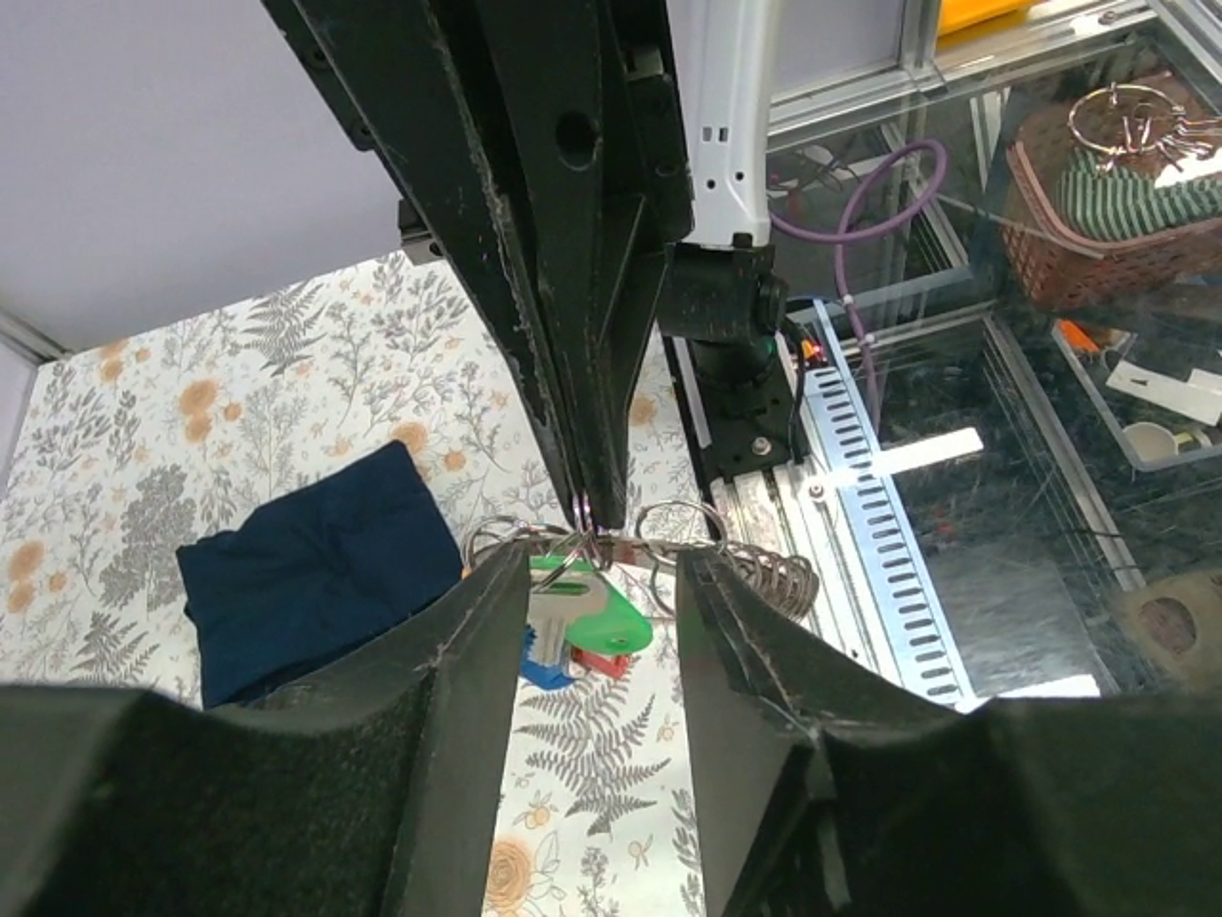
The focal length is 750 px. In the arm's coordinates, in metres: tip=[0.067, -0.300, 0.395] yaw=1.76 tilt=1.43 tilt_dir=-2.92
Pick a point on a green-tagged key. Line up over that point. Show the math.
Green-tagged key: pixel (600, 629)
Where the gripper would land: (644, 636)
Gap right in the image ≈ -0.010 m
Gap up in the image ≈ 0.001 m
Image right, in the arm's axes = (cos(yaw), sin(yaw)) = (cos(1.76), sin(1.76)) = (-0.188, 0.982)
Image up, in the arm's axes = (-sin(yaw), cos(yaw)) = (-0.982, -0.188)
Move = gap right * image right + gap up * image up = -0.010 * (-0.188, 0.982) + 0.001 * (-0.982, -0.188) = (0.001, -0.010) m
Target = tip + move = (0.067, -0.300) + (0.001, -0.010) = (0.068, -0.310) m
Distance to move = sqrt(0.001^2 + (-0.010)^2) = 0.010 m
Lined up already (within 0.02 m)? 0.010 < 0.02, so yes
